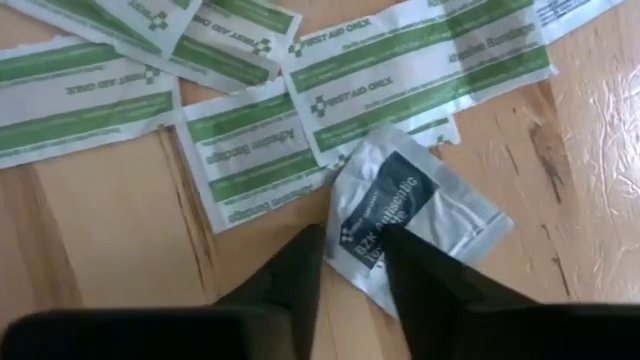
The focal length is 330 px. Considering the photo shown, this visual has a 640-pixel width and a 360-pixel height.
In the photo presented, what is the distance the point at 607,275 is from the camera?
132 millimetres

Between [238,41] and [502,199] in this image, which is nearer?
[238,41]

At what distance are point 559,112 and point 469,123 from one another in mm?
39

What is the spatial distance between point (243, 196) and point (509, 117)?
3.97 inches

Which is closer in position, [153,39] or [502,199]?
[153,39]

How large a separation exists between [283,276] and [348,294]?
2.04 inches

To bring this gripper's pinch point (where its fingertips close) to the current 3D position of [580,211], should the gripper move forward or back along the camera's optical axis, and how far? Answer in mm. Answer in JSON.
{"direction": "forward", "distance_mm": 19}

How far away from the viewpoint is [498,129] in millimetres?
120

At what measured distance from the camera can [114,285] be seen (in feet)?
0.328

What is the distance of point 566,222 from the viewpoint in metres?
0.127

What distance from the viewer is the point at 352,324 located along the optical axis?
4.49 inches

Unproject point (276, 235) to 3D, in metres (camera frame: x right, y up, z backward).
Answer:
(-0.016, -0.018, -0.107)

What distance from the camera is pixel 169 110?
0.098 meters

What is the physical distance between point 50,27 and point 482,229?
14.7 centimetres

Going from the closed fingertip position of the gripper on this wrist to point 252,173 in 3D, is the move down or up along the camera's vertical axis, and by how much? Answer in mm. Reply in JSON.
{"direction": "up", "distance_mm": 21}

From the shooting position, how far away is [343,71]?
0.351 ft

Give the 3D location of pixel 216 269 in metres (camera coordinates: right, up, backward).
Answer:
(-0.035, -0.029, -0.104)

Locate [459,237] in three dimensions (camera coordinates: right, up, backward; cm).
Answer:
(4.7, -2.0, -11.2)

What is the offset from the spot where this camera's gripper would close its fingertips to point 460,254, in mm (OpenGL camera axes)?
(37, -7, -4)

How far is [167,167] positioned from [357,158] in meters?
0.060

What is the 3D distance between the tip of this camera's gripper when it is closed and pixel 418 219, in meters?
0.022

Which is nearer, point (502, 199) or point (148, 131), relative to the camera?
point (148, 131)

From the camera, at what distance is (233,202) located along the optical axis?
0.337ft

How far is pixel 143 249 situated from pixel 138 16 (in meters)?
0.070

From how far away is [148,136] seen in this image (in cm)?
9.8
